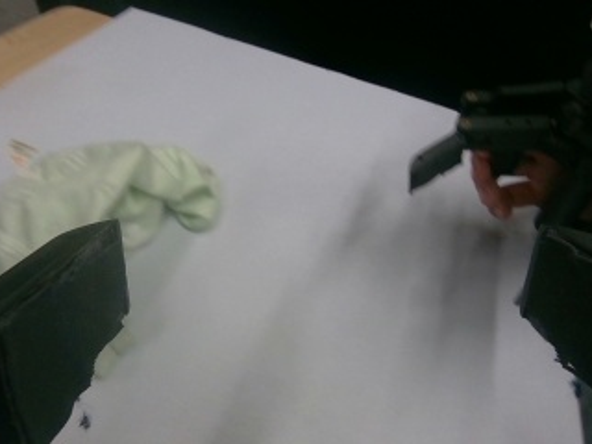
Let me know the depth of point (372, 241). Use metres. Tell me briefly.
Roughly 0.308 metres.

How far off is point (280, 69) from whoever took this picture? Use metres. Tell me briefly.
About 0.446 metres.

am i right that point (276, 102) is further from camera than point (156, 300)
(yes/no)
Yes

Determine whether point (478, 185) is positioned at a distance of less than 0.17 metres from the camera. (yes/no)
No

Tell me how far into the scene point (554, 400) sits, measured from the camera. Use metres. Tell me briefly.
Somewhere near 0.250 metres.

